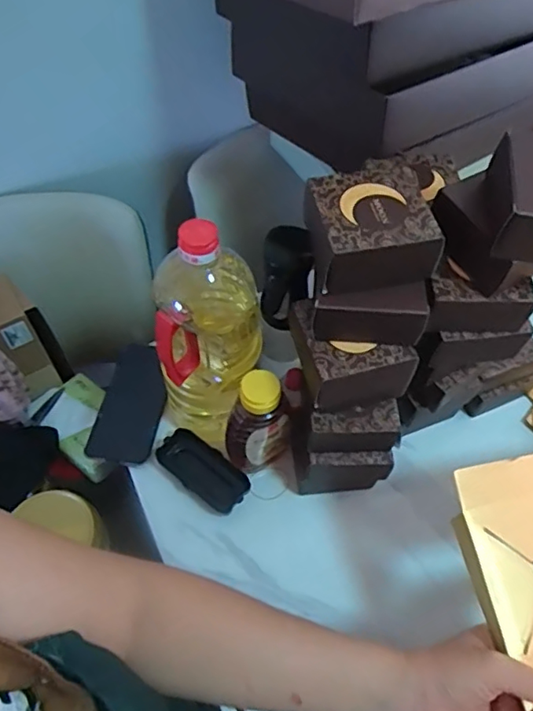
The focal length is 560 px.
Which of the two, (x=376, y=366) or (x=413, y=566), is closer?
(x=376, y=366)

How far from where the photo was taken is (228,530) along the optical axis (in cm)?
61.1

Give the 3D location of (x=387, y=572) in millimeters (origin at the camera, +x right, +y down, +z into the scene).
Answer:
(125, 225, 580)

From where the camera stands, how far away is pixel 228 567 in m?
0.584

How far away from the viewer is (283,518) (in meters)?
0.621

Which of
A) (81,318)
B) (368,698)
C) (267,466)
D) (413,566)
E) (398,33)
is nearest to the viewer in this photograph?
(368,698)

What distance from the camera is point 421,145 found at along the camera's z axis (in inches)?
22.51

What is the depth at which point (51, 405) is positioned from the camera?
76.5 cm

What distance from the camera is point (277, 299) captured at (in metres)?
0.533

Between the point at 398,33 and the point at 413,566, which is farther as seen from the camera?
the point at 413,566

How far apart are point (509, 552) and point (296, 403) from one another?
277 mm

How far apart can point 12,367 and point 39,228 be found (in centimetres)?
20.6

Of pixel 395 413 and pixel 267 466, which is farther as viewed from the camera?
pixel 267 466

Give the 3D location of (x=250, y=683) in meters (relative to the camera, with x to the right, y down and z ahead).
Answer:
(-0.012, 0.235, 0.402)

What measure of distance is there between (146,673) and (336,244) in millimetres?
332

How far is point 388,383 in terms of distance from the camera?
0.501 metres

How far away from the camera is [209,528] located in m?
0.611

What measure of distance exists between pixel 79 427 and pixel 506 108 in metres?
0.646

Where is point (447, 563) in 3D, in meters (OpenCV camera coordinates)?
(0.187, 0.215, 0.578)

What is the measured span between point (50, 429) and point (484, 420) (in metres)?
0.564

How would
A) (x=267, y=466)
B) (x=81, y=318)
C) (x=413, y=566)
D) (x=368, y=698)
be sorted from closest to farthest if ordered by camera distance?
(x=368, y=698) → (x=413, y=566) → (x=267, y=466) → (x=81, y=318)

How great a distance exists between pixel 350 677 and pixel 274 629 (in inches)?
2.47

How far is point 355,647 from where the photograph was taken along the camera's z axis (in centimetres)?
41.7
